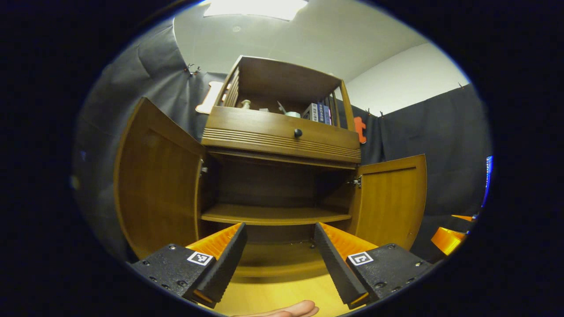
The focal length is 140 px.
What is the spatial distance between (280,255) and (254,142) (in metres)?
0.529

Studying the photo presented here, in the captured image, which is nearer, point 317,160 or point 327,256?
point 327,256

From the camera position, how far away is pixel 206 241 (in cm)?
8.7

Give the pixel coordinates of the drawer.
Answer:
(282,136)

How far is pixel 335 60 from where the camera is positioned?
0.998m

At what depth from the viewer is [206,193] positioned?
369mm

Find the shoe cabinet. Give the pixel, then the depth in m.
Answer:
(282, 184), 0.644 m

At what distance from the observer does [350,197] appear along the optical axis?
1.357ft

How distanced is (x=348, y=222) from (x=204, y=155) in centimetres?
48.7

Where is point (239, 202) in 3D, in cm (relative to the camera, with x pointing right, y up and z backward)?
(-19.0, -21.9, -59.7)

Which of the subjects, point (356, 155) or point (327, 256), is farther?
point (356, 155)

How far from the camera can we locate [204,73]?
2.150 feet

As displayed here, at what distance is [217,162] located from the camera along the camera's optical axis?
491mm

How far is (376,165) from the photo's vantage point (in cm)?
32.8

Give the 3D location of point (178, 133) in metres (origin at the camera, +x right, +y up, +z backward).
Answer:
(-0.173, 0.052, -0.188)

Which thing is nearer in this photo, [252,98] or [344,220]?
[344,220]

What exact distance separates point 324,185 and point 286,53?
4.338 ft

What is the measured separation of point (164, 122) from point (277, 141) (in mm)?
260

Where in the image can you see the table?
(282, 290)

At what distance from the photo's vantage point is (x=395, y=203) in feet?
0.773
